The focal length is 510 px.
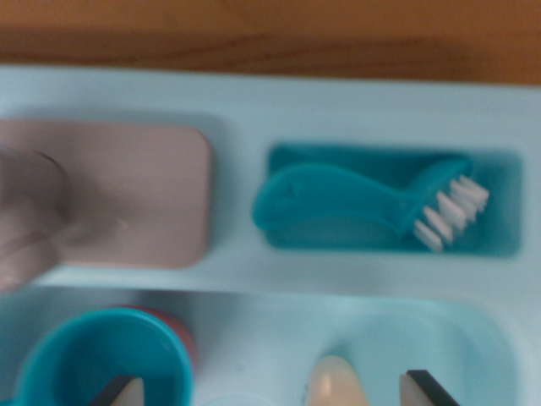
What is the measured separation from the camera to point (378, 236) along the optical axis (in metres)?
0.205

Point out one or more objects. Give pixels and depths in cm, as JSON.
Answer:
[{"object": "cream detergent", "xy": [336, 385], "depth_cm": 19.8}, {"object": "sink", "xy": [254, 101], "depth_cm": 19.1}]

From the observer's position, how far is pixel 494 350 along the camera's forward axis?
202 mm

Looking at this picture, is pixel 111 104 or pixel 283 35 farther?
pixel 283 35

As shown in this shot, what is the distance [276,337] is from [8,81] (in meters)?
0.158

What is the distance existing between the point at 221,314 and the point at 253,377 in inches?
1.32

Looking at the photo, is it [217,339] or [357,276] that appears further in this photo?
[217,339]

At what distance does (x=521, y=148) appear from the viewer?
189 mm

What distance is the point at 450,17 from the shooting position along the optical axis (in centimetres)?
29.1

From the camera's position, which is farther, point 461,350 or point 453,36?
point 453,36

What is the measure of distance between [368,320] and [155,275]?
0.114 meters

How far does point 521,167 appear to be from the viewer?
190 mm

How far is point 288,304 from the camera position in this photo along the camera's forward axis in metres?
0.250

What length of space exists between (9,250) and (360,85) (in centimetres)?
12.9

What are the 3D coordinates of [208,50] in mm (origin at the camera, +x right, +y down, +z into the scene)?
(-37, -89, 291)

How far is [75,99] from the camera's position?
0.190m

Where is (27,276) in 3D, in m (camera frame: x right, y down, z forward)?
(-0.066, 0.018, 0.140)

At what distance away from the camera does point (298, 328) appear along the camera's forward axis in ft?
0.817
